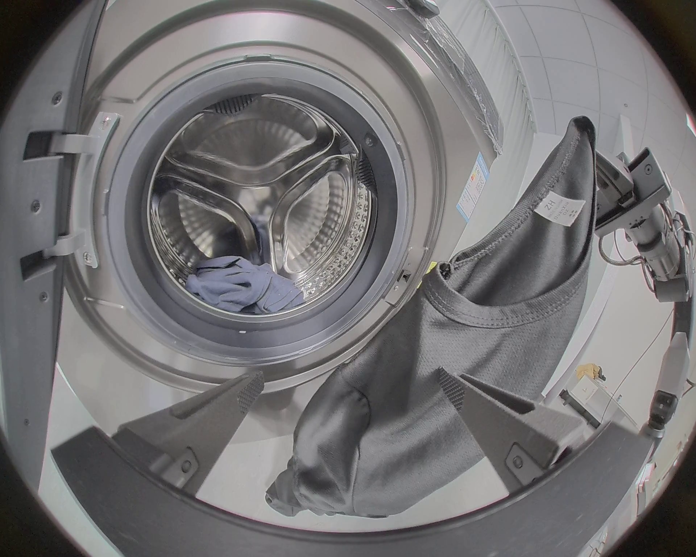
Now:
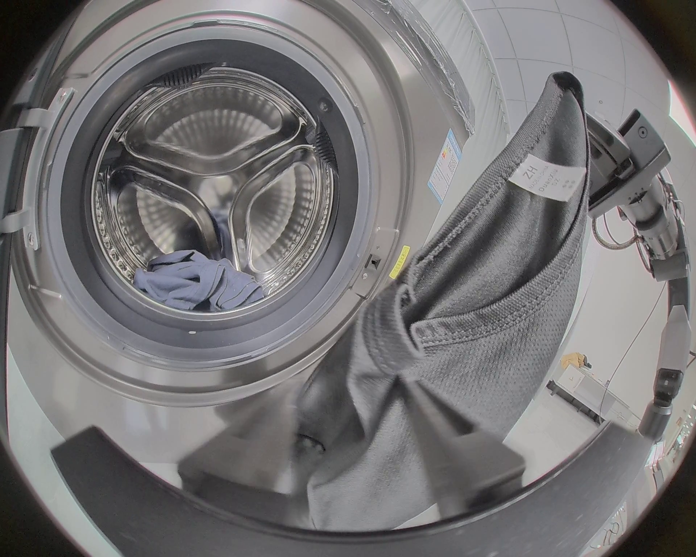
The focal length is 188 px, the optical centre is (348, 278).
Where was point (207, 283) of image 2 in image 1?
[258, 289]
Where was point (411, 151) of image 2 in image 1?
[443, 178]
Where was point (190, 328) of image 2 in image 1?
[240, 328]
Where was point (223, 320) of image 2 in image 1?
[271, 321]
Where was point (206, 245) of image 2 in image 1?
[245, 245]
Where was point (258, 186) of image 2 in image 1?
[296, 195]
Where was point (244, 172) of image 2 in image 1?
[282, 182]
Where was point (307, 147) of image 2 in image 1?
[341, 157]
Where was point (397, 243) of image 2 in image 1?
[425, 260]
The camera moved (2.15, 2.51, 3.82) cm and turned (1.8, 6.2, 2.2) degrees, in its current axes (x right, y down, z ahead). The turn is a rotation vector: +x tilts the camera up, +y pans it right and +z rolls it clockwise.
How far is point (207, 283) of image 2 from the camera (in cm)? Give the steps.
Match in image 1: (258, 289)
Lens distortion: too large to triangulate
Estimated depth ≈ 21.6 cm
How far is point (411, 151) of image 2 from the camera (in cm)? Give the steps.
Match in image 1: (443, 178)
Lens distortion: too large to triangulate
Estimated depth ≈ 20.5 cm
